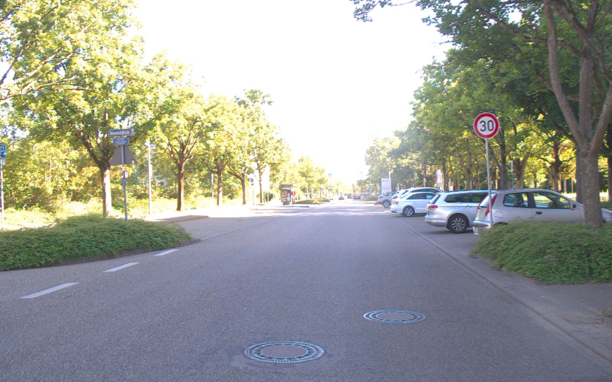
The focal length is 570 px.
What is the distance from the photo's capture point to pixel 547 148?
40677 mm

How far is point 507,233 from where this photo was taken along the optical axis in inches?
471

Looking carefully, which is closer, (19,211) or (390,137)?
(19,211)

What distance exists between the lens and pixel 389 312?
7361mm

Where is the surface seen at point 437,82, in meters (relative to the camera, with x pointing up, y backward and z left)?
(6.46, -35.58, -8.13)

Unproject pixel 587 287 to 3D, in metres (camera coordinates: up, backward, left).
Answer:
(-1.37, -8.53, -4.20)

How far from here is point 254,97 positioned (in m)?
49.1

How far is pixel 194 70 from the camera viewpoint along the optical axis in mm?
38978

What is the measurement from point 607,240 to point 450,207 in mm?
10857

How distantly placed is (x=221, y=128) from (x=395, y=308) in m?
30.9

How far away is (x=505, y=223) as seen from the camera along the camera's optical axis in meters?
12.9

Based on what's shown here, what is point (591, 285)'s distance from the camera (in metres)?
8.63

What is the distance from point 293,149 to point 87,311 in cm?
6807

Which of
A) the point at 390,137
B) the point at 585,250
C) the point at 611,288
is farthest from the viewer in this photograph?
the point at 390,137

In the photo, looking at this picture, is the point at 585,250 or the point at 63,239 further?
the point at 63,239

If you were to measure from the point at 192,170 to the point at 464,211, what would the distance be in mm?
43519

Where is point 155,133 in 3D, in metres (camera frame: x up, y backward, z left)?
(2.91, -30.25, 7.94)

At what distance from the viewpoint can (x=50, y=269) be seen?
12854mm

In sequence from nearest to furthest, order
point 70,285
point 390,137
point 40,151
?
point 70,285
point 40,151
point 390,137

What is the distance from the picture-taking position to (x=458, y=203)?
20.4 m

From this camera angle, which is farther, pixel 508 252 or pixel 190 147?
pixel 190 147

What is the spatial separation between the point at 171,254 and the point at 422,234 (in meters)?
9.28

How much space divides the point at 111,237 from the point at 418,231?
1165 centimetres
